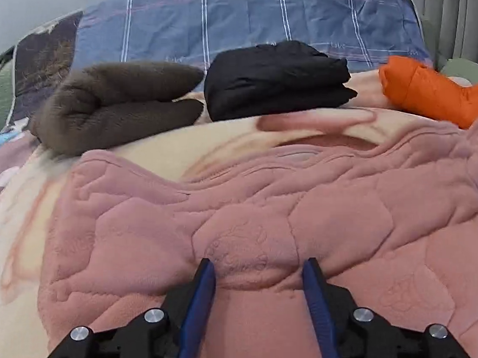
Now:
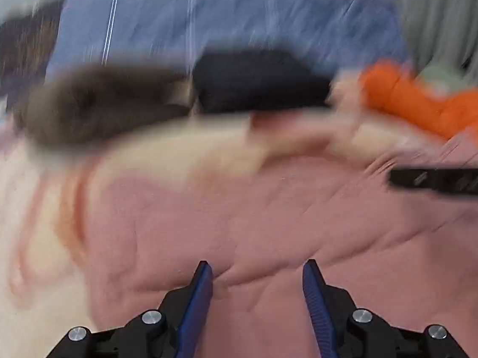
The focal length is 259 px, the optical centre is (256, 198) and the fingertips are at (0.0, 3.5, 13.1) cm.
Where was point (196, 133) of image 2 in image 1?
[202, 131]
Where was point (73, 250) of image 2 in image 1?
[68, 246]
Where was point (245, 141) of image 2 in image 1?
[253, 139]
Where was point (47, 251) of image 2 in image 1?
[41, 248]
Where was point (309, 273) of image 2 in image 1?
[309, 271]
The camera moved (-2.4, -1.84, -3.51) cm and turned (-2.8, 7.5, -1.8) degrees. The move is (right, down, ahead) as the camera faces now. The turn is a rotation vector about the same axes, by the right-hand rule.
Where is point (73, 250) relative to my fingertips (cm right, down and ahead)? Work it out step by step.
Same point in image 1: (68, 246)
Lens distortion: too large to triangulate
Estimated depth: about 19.3 cm
Right of the camera: about -17.0 cm
Down from the camera: about 4.8 cm
Offset = (right, down, depth) - fingertips = (-17.0, 4.8, 19.3) - (0.0, 3.5, 13.1) = (-17.0, 1.3, 6.2) cm
Between the fingers? no
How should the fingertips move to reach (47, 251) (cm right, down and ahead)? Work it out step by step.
Same point in image 1: (41, 248)
Lens distortion: too large to triangulate
Estimated depth: about 18.7 cm
Right of the camera: about -20.3 cm
Down from the camera: about 5.1 cm
Offset = (right, down, depth) - fingertips = (-20.3, 5.1, 18.7) - (0.0, 3.5, 13.1) = (-20.3, 1.6, 5.6) cm
Between the fingers? no
